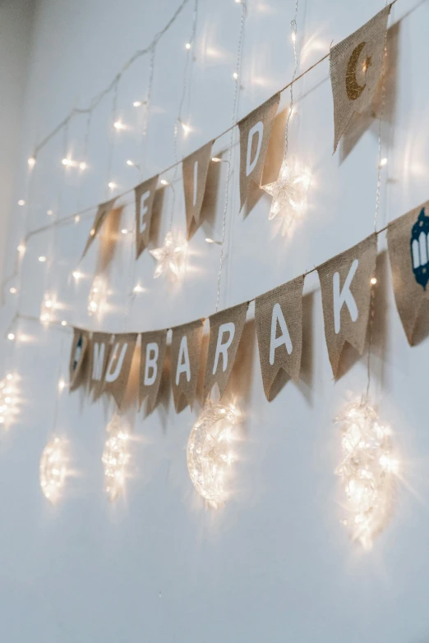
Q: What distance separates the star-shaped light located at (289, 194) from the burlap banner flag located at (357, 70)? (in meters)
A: My estimate is 0.18 m.
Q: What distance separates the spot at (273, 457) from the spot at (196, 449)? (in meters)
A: My estimate is 0.11 m.
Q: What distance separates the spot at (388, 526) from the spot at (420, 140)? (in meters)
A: My estimate is 0.42 m.
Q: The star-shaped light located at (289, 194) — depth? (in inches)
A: Its depth is about 54 in.
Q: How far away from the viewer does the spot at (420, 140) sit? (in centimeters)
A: Depth: 119 cm.
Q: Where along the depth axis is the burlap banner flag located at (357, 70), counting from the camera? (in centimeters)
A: I'd say 126 cm.
